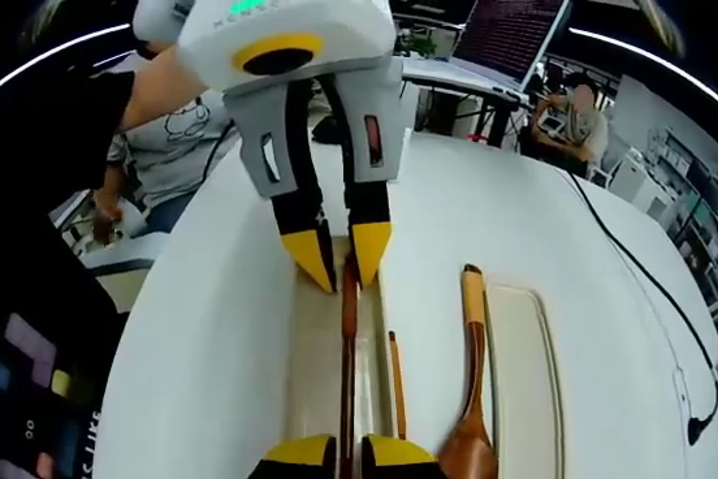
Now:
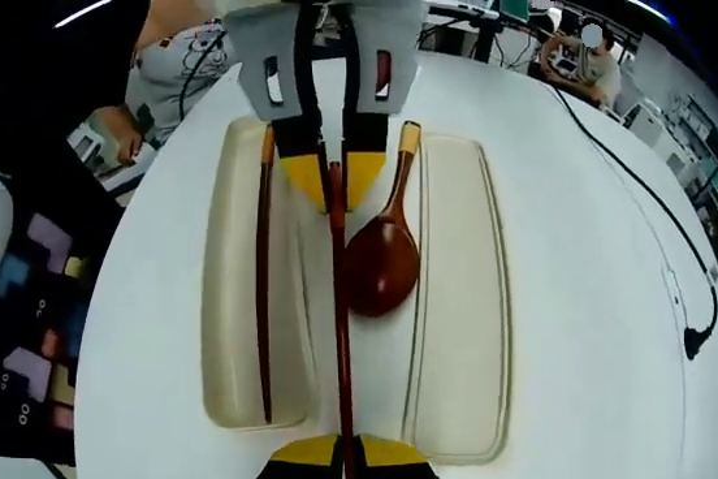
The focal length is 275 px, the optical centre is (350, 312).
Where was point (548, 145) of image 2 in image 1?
[584, 267]
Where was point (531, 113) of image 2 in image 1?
[563, 223]
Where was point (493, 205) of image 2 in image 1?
[553, 378]
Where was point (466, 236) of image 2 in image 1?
[531, 425]
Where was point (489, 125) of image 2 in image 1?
[536, 255]
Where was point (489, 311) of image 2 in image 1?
out of view
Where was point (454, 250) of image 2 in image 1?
[522, 445]
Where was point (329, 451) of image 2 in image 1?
on the gripper
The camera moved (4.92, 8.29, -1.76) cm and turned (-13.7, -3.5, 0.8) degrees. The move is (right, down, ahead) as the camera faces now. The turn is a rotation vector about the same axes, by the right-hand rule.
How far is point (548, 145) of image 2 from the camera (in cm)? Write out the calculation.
Match in image 1: (584, 267)
Lens distortion: too large to triangulate
Depth by eye ≈ 19.9 cm
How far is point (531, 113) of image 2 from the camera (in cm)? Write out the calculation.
Match in image 1: (563, 223)
Lens distortion: too large to triangulate
Depth by eye ≈ 22.4 cm
